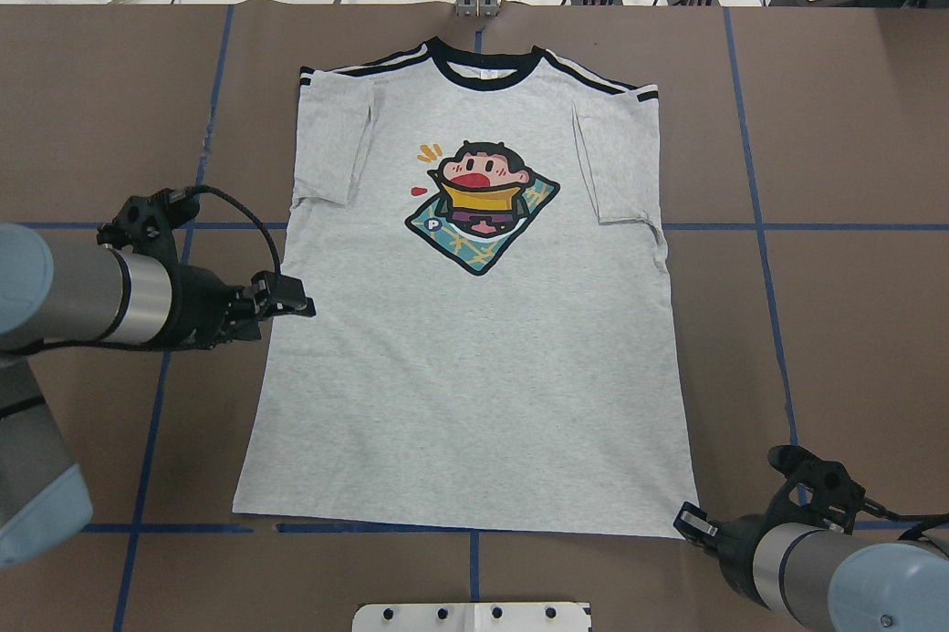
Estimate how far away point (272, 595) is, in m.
0.731
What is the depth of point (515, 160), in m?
0.934
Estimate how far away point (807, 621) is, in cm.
46.3
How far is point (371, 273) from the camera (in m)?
0.867
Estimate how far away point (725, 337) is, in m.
0.852
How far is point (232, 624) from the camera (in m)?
0.715
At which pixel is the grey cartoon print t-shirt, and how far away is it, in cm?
(475, 237), 88.5 cm
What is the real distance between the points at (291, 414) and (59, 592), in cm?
31.7
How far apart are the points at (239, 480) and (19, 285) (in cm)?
41.0
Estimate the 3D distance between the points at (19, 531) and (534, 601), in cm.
49.6
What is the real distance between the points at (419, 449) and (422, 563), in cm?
13.0
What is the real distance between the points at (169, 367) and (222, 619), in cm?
31.3
